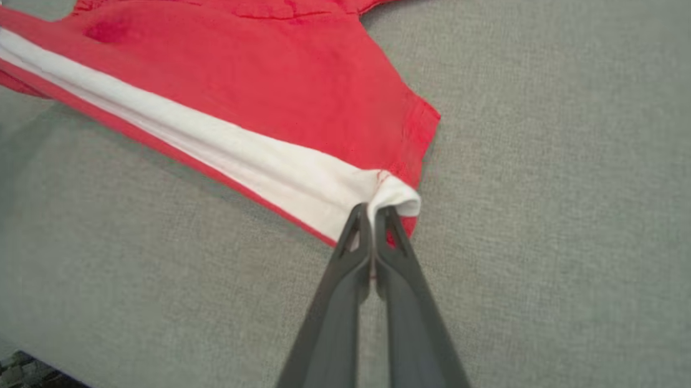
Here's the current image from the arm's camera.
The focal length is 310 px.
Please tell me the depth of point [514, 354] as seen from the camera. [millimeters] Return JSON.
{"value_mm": 169}
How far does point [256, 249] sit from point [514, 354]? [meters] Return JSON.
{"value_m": 0.164}
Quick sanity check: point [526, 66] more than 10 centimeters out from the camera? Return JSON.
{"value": true}
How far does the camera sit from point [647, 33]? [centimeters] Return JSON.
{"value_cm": 21.6}
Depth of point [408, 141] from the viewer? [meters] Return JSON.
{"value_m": 0.191}
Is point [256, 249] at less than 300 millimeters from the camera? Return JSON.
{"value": true}
